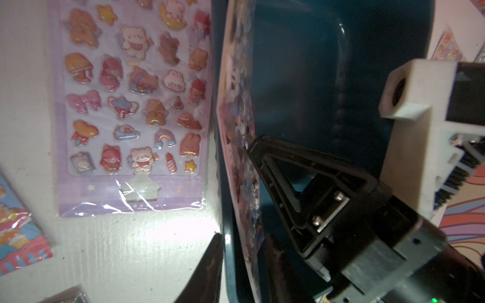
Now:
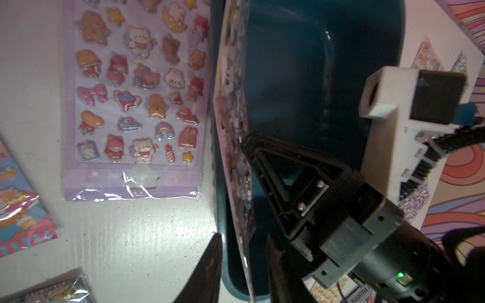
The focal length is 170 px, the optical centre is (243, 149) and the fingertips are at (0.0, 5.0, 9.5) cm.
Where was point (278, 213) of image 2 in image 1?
[290, 227]
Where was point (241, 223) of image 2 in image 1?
[248, 235]
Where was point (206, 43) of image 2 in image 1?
[207, 41]
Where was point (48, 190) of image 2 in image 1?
[41, 207]
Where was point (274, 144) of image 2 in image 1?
[284, 150]
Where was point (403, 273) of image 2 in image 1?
[437, 299]
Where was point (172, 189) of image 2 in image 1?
[175, 200]
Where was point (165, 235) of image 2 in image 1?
[169, 248]
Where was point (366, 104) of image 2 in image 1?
[389, 103]
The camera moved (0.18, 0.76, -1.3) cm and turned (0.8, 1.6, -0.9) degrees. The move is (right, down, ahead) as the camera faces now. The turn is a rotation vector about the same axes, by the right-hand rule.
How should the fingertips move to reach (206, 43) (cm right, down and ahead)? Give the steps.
In image 1: (207, 41)
Lens distortion: small
Corrected for the turn = (207, 41) rotated by (-0.8, -1.6, 0.9) degrees = (204, 43)
Parallax in x = 204 - 206 = -2 px, too small to triangulate
Depth ≈ 14.1 cm
Right of the camera ≈ -3.1 cm
Down from the camera ≈ -8.2 cm
Offset = (right, down, depth) - fingertips = (-3.1, -8.2, 14.1) - (0.0, 5.0, 9.5) = (-3.1, -13.2, 4.6) cm
Would closing now pinch that exact spot? no
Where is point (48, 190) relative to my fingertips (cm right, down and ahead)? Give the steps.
In image 1: (41, 207)
Lens distortion: small
Corrected for the turn = (41, 207) rotated by (-0.8, -1.6, 0.9) degrees = (27, 208)
Parallax in x = 27 - 48 = -21 px
Pixels from centre = 27 - 243 = -216 px
Depth = (focal length × move right - pixels from centre × move ahead) / parallax = (170 × 0.18 - (-216) × (-1.3)) / (-21) = (30.6 - 280.8) / (-21) = -250.2 / (-21) = 11.9 cm
Right of the camera = (x - centre x) × depth / focal length = (48 - 243) × 11.9 / 170 = -13.7 cm
Down from the camera = (y - centre y) × depth / focal length = (190 - 149) × 11.9 / 170 = 2.9 cm
Offset = (right, down, depth) - fingertips = (-13.7, 2.9, 11.9) - (0.0, 5.0, 9.5) = (-13.7, -2.1, 2.4) cm
Would closing now pinch that exact spot? no
